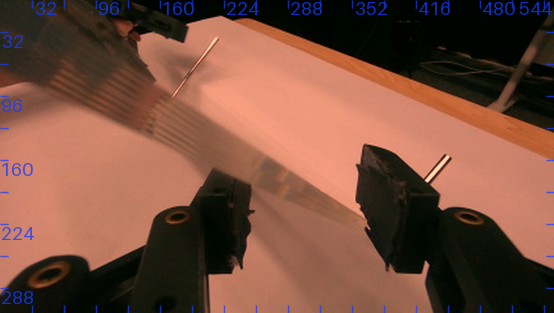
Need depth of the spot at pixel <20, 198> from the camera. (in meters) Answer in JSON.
{"answer_m": 0.242}
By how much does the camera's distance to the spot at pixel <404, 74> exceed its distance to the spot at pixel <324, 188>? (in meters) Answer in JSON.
{"answer_m": 1.501}
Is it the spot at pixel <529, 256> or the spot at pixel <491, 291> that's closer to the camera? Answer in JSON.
{"answer": "spot at pixel <491, 291>"}
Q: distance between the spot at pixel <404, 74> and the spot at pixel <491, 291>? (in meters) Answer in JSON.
{"answer_m": 1.928}
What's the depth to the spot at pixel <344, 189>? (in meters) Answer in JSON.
{"answer_m": 0.241}
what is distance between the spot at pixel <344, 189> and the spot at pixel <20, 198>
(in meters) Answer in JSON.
{"answer_m": 0.278}
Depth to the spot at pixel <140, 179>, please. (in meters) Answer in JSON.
{"answer_m": 0.256}
